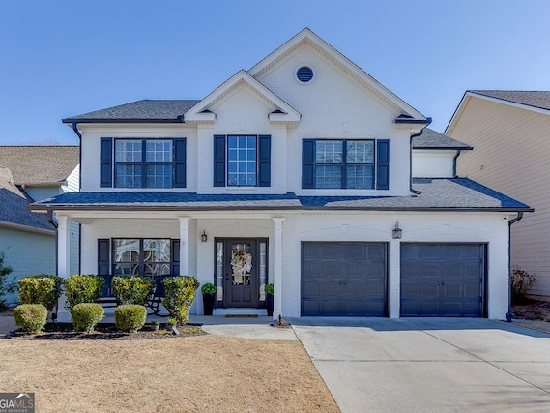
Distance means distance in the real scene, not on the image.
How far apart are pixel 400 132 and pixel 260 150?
421 centimetres

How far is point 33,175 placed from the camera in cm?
1871

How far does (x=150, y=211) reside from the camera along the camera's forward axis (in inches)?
449

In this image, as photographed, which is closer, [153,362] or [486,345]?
[153,362]

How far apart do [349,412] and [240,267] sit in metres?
7.83

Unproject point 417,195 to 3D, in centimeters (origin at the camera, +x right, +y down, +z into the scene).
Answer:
(419, -31, 1278)

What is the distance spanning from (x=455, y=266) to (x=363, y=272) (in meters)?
2.62

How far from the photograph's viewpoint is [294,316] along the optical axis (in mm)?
12071

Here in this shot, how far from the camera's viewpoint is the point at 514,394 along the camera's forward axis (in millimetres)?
5996

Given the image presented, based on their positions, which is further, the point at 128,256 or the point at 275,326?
the point at 128,256

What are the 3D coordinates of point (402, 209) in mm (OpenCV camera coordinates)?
(3481, 78, 11826)

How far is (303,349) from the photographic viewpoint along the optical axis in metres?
8.34

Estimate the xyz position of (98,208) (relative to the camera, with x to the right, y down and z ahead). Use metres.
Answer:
(-4.52, 0.05, 11.23)

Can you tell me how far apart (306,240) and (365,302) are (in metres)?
2.41

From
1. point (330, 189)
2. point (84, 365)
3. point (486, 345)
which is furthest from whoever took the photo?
point (330, 189)

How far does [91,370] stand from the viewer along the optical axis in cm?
677

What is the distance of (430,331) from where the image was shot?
10.3 m

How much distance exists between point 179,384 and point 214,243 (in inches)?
266

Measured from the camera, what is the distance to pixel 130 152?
12.9 m

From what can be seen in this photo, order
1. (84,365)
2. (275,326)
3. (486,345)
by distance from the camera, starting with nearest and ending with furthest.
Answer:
(84,365), (486,345), (275,326)

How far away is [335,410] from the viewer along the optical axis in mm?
5344

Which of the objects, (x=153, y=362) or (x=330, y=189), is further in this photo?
(x=330, y=189)

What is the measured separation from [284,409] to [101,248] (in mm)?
9291
